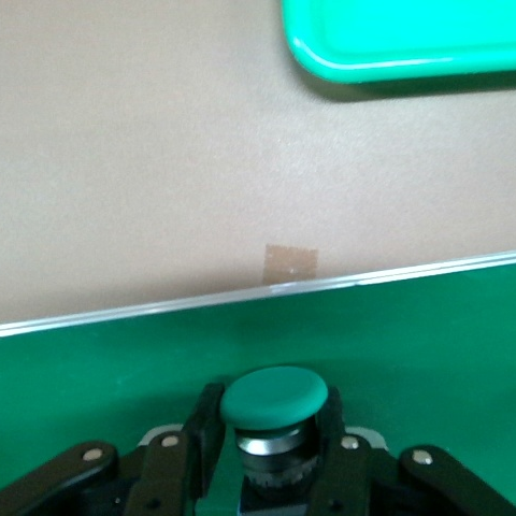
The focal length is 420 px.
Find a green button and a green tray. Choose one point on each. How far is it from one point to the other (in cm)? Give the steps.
Green button: pixel (270, 398), depth ≈ 13.8 cm
Green tray: pixel (468, 357), depth ≈ 16.6 cm
Difference in the image plane ≈ 7.7 cm
Depth difference = 16.6 - 13.8 = 2.8 cm
Straight-line distance = √(difference in the image plane² + depth difference²) = √(7.7² + 2.8²) = 8.2 cm
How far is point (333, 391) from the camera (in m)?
0.154
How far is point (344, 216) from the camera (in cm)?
23.2
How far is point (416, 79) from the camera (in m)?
0.224
